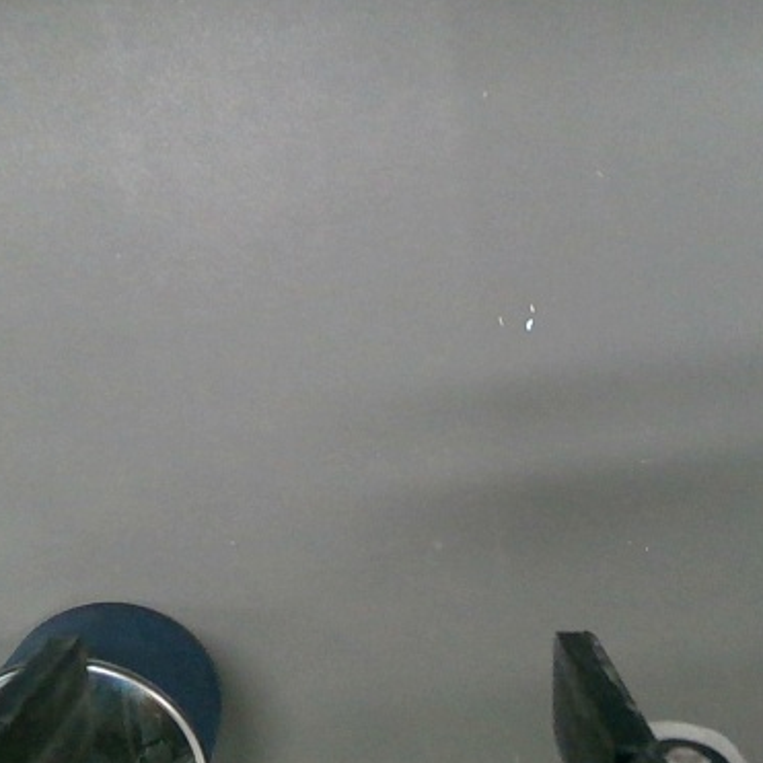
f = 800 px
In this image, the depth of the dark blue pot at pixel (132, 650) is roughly 52.6 cm.
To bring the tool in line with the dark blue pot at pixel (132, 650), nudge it left.
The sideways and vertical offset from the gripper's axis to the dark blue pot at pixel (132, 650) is 15.1 cm to the left and 14.5 cm down.
